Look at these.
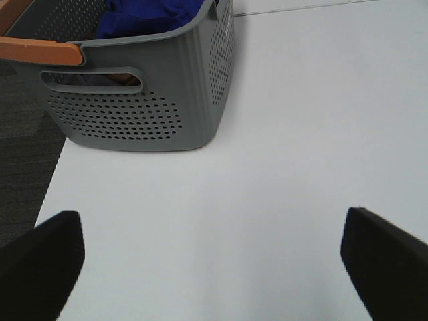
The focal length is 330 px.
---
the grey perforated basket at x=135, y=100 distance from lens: 15.3 in
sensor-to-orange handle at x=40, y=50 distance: 13.3 in
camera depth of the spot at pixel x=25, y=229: 49.7 in
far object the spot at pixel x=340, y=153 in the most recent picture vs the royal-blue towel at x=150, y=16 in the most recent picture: the royal-blue towel at x=150, y=16 in the most recent picture
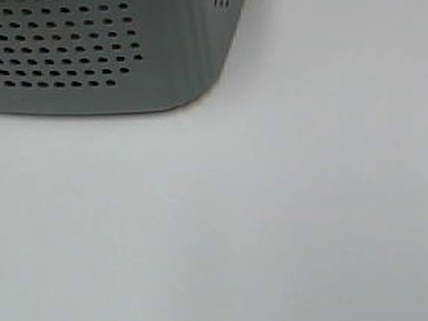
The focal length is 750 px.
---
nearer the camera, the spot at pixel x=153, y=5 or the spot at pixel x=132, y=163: the spot at pixel x=153, y=5
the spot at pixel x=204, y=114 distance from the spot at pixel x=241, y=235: 3.5 in
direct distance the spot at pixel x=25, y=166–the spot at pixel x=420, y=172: 9.1 in
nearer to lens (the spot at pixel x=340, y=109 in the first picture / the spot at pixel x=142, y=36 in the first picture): the spot at pixel x=142, y=36 in the first picture
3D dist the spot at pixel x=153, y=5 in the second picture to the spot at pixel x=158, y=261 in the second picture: 5.4 in
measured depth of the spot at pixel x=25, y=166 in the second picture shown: 18.1 in
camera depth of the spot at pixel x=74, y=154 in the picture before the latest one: 19.4 in
